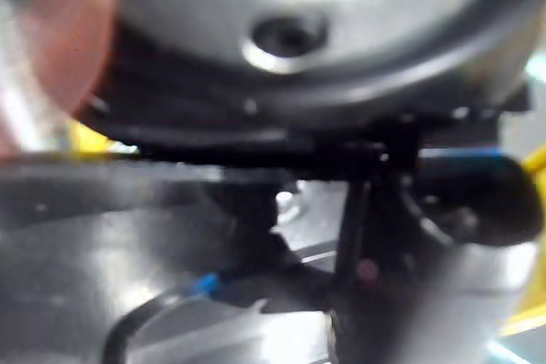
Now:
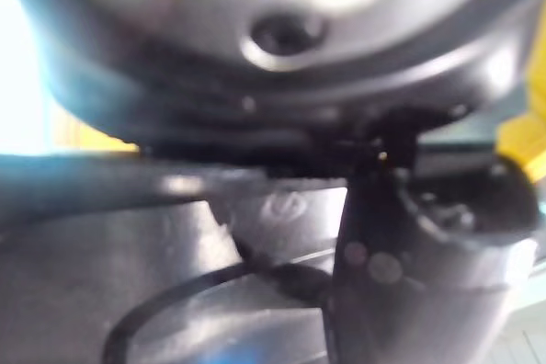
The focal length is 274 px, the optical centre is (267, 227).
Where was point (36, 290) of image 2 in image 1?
moved
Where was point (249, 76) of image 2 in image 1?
moved
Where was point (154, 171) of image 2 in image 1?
moved
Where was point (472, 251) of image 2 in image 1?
moved
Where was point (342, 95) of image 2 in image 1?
moved
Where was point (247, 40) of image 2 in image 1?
moved
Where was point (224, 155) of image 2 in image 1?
on the gripper
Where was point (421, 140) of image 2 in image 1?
moved
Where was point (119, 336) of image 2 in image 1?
on the gripper
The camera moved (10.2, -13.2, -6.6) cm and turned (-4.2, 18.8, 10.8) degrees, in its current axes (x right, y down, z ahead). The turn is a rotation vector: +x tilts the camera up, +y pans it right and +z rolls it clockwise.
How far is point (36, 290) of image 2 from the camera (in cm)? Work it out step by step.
Match in image 1: it moved, so can't triangulate
Depth ≈ 6.5 cm
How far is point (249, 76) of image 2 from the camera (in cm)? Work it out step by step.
Match in image 1: it moved, so can't triangulate
Depth ≈ 4.5 cm
